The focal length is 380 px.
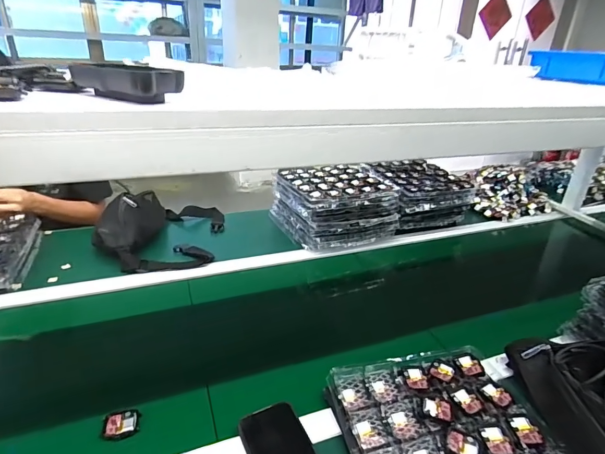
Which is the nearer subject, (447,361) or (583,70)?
(447,361)

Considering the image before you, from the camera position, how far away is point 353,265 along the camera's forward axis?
1.000 m

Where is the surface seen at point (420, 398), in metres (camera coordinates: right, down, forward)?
(0.168, 0.245, 0.538)

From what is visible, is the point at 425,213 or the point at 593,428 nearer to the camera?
the point at 593,428

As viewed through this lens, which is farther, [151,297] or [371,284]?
[371,284]

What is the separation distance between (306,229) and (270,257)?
4.51 inches

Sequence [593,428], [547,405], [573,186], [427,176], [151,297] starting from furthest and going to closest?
[573,186], [427,176], [151,297], [547,405], [593,428]

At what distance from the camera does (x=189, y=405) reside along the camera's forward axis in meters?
0.555

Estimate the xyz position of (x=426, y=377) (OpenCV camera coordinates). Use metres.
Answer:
(0.190, 0.230, 0.577)

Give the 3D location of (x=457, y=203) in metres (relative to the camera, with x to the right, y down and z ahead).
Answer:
(0.451, -0.068, 1.096)

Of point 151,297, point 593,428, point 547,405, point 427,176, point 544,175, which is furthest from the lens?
point 544,175

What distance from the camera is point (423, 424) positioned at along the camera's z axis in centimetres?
50.5

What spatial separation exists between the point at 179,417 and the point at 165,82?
18.31 inches

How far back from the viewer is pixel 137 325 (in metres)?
0.825

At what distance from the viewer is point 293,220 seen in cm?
99.1

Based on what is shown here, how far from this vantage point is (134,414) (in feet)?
1.701

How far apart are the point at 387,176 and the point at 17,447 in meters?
0.978

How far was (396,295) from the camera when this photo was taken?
1.173 m

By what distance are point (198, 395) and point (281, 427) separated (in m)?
0.146

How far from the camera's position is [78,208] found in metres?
1.162

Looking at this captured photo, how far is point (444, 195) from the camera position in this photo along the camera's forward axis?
1064 mm

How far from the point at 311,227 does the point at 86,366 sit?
0.568 metres

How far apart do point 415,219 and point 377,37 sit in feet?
1.755
